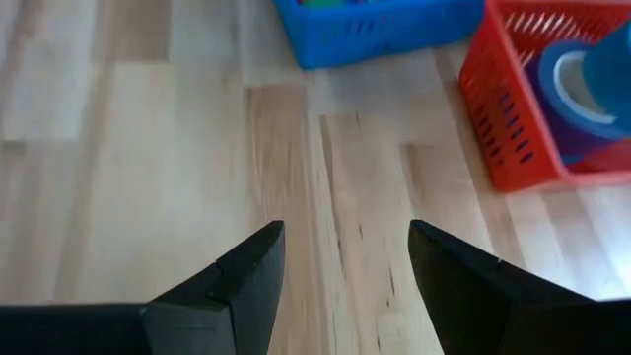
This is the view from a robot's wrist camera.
(1) Along the tool's pointing axis, how far past the tip is the blue tape roll at (607, 58) in cm? Format: JSON
Solution: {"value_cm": 7.2}
(2) L/R offset to the blue tape roll at (607, 58) from the tips in cm? Format: JSON Count left as positive.
Solution: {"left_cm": -13.1}
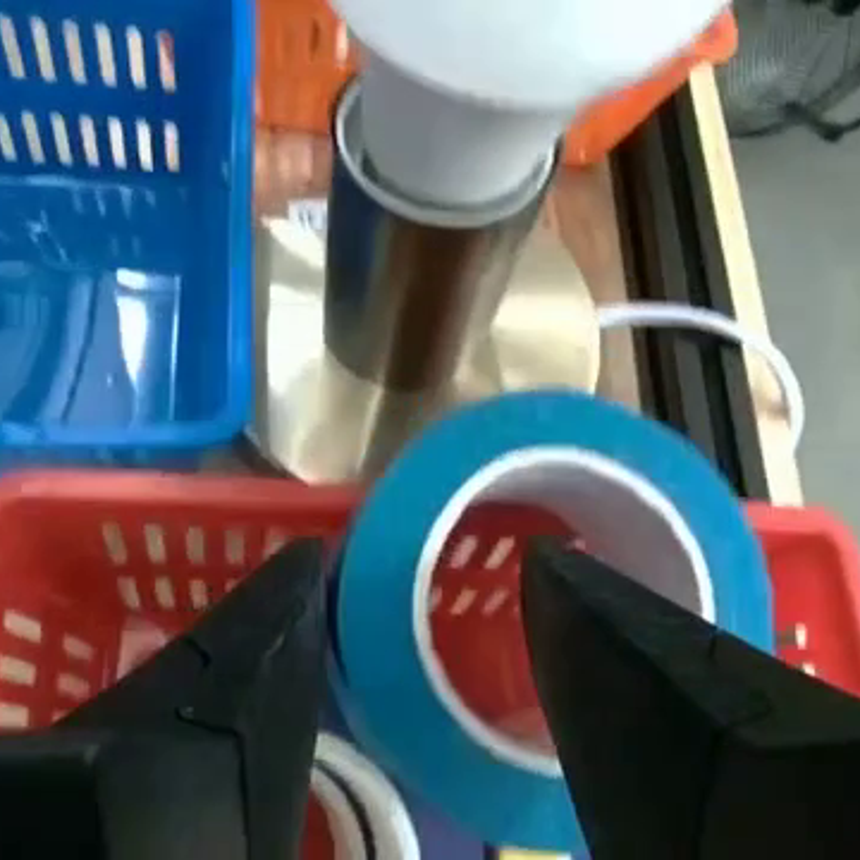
(3) Along the tool's pointing axis, how far past the tip is the blue tape roll in cm? Format: JSON
Solution: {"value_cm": 0.7}
(4) L/R offset to the blue basket at (29, 123) from the tips in cm? Format: JSON Count left as positive.
Solution: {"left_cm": 9.5}
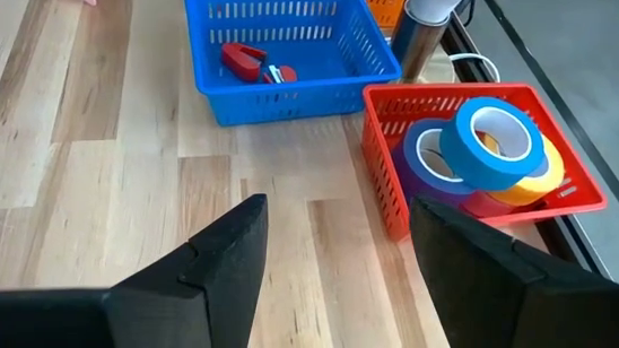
(5) Along the tool's pointing axis, how far past the tip is the blue basket at (306, 24) in cm? Format: JSON
Solution: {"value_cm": 26.8}
(6) L/R offset to the blue tape roll at (489, 171) from the tips in cm? Format: JSON Count left as positive.
Solution: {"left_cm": -10.0}
